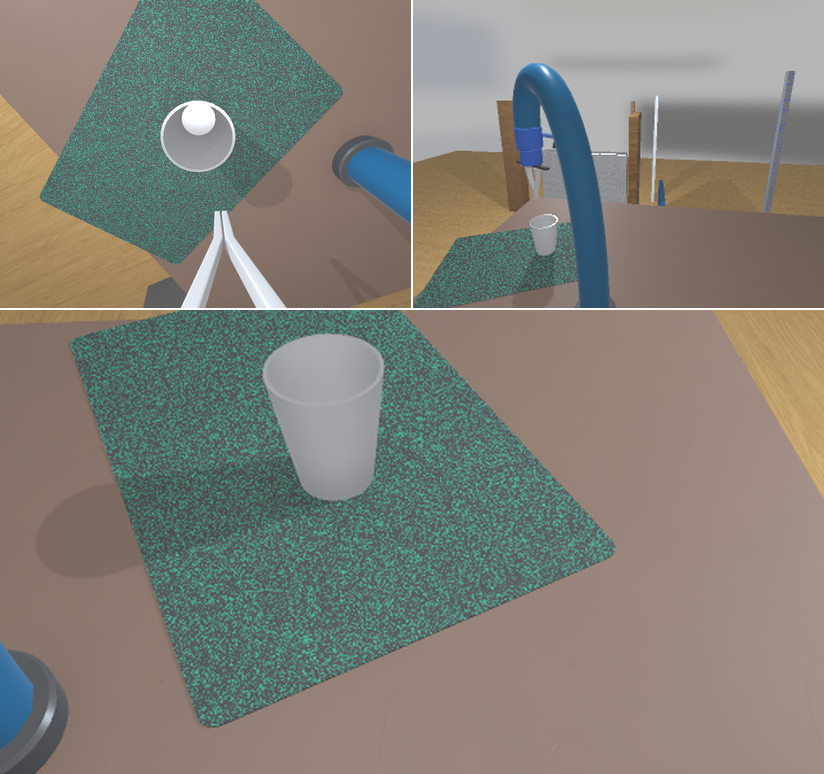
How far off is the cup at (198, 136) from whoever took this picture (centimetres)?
Approximately 31.3 centimetres
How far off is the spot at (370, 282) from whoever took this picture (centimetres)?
Approximately 47.7 centimetres
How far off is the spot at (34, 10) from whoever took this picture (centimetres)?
Approximately 25.2 centimetres
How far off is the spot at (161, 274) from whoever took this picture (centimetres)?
Approximately 169.3 centimetres
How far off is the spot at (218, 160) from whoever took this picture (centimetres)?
Approximately 23.5 centimetres
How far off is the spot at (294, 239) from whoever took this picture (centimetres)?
Approximately 41.7 centimetres
